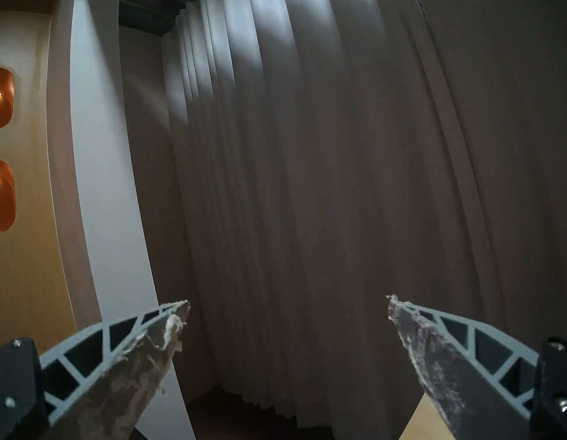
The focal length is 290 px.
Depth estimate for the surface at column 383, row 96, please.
1.080 m.
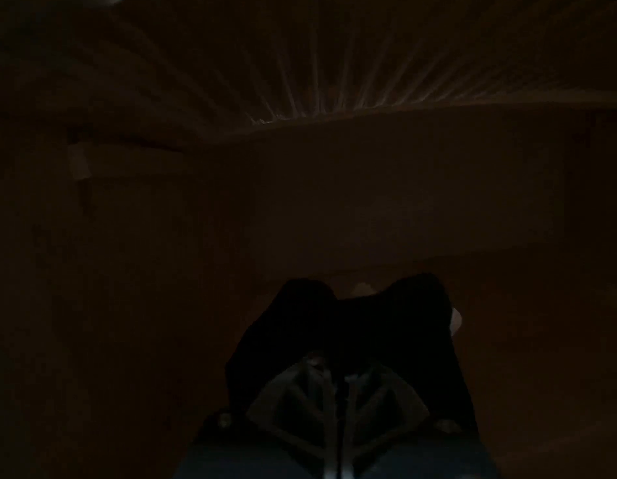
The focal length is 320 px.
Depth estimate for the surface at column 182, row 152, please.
0.255 m.
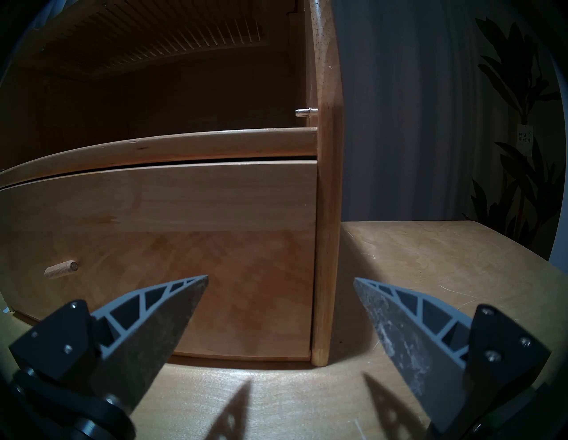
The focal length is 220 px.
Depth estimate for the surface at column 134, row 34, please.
0.229 m.
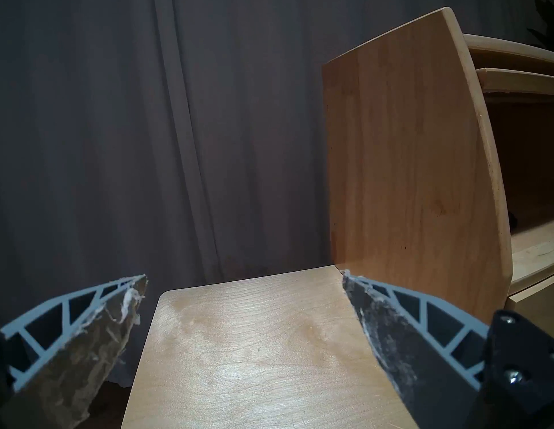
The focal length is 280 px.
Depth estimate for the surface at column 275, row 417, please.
0.293 m.
